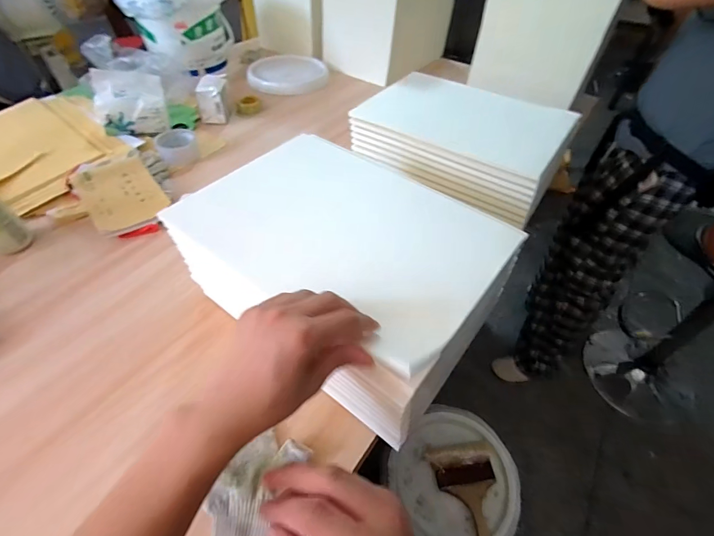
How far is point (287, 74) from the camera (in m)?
1.110
